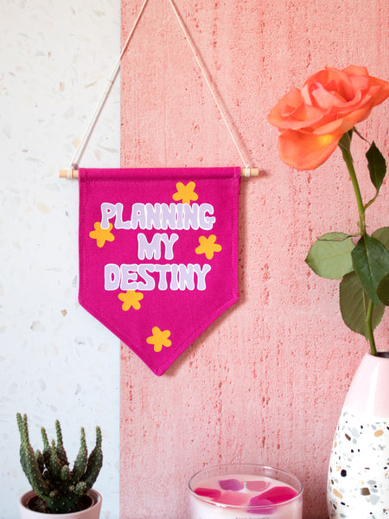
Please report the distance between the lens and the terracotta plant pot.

Depth: 64.6 cm.

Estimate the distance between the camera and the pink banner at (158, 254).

Somewhere near 77.4 cm.

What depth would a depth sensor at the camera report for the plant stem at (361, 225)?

Roughly 68.5 cm from the viewpoint.

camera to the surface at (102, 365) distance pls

Approximately 78.8 cm.

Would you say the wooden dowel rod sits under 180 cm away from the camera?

Yes.

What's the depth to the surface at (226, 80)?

Approximately 78.2 cm.

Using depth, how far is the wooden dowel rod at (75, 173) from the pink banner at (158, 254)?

Around 11.1 cm, point to point.

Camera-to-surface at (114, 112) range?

Maybe 78.2 cm.

